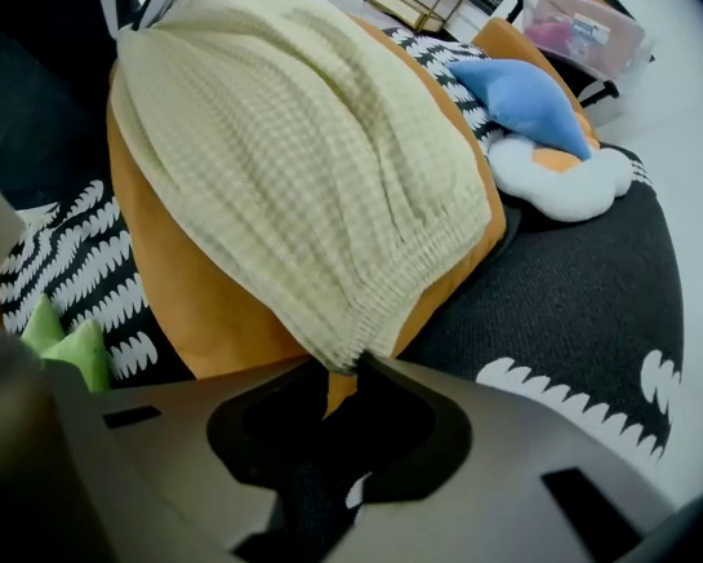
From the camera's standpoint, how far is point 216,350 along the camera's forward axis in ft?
0.336

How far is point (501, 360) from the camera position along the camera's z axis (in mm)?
147

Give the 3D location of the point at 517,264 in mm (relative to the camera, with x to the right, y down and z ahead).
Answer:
(232, -19, 225)

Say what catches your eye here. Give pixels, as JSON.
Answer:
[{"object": "white cloud cushion", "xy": [564, 185]}, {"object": "shorts", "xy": [306, 141]}, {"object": "blue star plush", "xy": [525, 102]}]

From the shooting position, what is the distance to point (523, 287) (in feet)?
0.628

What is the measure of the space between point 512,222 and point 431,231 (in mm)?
302

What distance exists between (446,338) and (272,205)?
21.2cm

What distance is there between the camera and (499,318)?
18.2 centimetres

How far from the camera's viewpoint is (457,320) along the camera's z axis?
0.215 meters

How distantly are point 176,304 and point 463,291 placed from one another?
0.300 metres

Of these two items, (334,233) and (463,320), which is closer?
(334,233)

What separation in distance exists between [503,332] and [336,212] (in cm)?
19.6

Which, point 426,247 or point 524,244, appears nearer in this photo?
point 426,247

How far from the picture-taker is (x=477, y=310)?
209mm

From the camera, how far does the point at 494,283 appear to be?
0.226 m

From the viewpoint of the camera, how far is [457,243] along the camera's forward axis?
0.108 meters

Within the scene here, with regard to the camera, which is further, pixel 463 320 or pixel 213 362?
pixel 463 320

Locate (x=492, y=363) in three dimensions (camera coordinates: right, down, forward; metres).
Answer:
(0.126, 0.076, 0.150)
